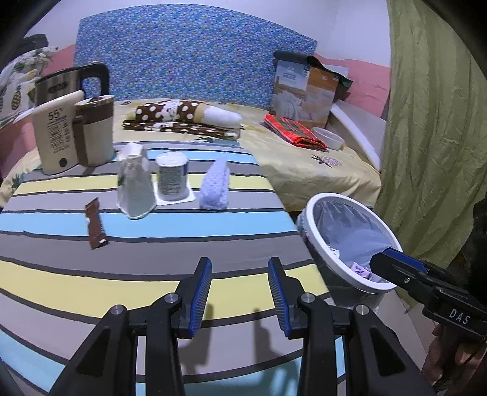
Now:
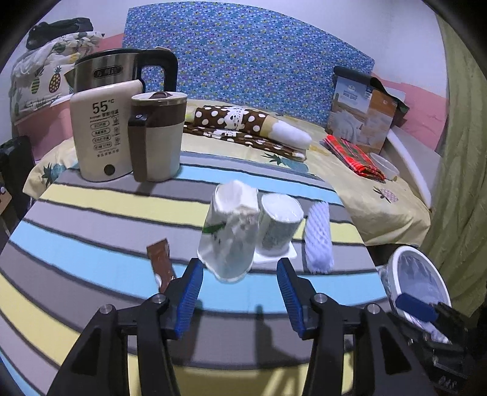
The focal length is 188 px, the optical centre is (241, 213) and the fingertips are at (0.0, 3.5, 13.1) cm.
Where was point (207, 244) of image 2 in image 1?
[120, 194]
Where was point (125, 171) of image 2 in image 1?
[75, 162]
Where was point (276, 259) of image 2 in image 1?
[176, 202]
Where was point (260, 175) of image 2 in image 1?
[178, 150]
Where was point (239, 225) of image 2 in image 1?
[128, 167]
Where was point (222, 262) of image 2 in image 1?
[127, 202]
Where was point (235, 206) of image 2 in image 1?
[125, 157]
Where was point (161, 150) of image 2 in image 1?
[97, 140]
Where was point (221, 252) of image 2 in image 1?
[125, 194]
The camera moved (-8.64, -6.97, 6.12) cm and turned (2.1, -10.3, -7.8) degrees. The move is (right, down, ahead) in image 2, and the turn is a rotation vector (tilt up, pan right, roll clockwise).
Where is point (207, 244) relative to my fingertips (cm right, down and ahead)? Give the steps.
In image 1: (120, 194)
Lens distortion: too large to triangulate
Depth ≈ 18.5 cm
Right of the camera ≈ -3.5 cm
Down from the camera ≈ 3.1 cm
Offset = (right, down, depth) − fingertips = (-3.5, 3.1, 18.5) − (0.0, 3.5, 13.1) = (-3.5, -0.4, 5.4) cm
If I closed now, would that point be between the fingertips? no
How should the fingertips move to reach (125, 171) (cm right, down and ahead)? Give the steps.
In image 1: (75, 162)
Lens distortion: too large to triangulate
Depth ≈ 27.2 cm
Right of the camera ≈ -19.9 cm
Down from the camera ≈ -7.3 cm
Offset = (right, down, depth) − fingertips = (-19.9, -7.3, 27.2) − (0.0, 3.5, 13.1) = (-19.9, -10.8, 14.1) cm
If I closed now, would that point be between the fingertips? no
